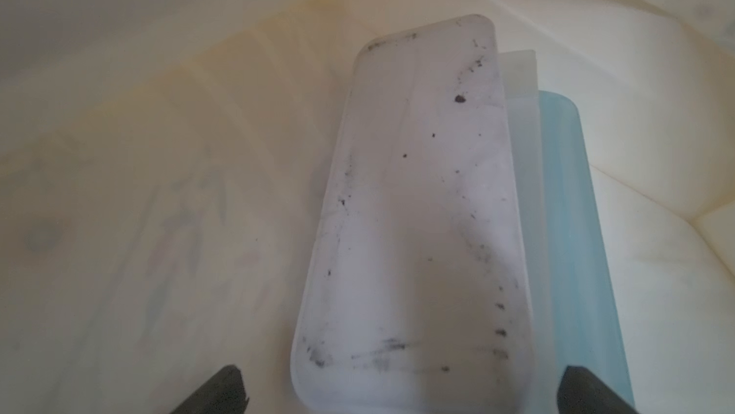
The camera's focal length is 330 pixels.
What distance lies between the frosted white pencil case seen at (418, 211) and the tips of the gripper? Reply in plain English.
Answer: The distance from the fingertips to the frosted white pencil case seen at (418, 211) is 53 mm.
